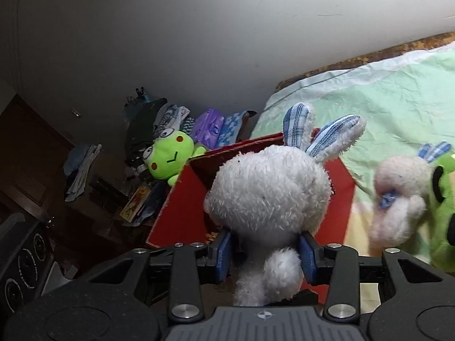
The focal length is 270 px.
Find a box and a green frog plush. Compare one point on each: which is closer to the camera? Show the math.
Box: at (181, 219), depth ≈ 48.9 cm
Green frog plush: at (170, 154), depth ≈ 65.9 cm
Compare the depths: 48.9 < 65.9
Closer to the camera: box
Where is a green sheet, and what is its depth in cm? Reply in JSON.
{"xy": [392, 97], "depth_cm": 45.3}
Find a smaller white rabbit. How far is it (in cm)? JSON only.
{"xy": [399, 201], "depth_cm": 28.0}
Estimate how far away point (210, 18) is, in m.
0.678
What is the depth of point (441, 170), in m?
0.226
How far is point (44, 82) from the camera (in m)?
1.329
